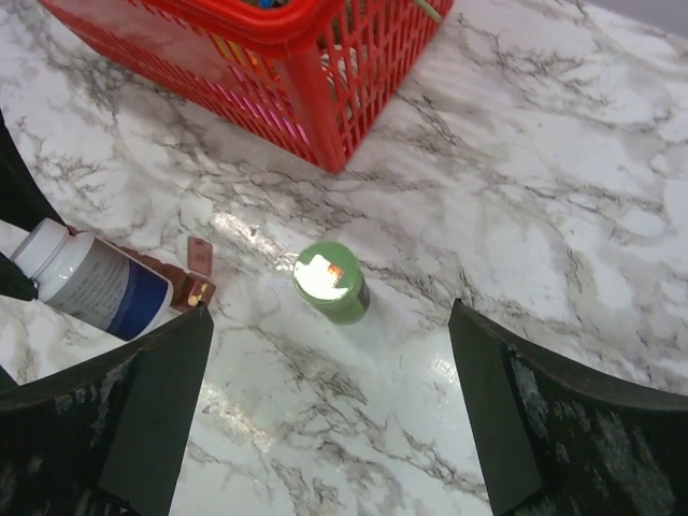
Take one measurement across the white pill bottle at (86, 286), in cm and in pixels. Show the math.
Physical size ≈ 4.7 cm
Endpoints: (70, 314), (111, 246)
Size in pixels = √((111 − 70)² + (314 − 246)²) = 79 px
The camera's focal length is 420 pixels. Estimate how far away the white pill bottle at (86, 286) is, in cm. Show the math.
Depth = focal length × physical size / size in pixels = 420 × 4.7 / 79 = 25.0 cm
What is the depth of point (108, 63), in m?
0.55
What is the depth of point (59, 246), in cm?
24.4
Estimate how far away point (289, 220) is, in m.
0.45
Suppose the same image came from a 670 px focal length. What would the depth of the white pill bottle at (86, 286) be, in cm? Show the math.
Depth = focal length × physical size / size in pixels = 670 × 4.7 / 79 = 39.9 cm
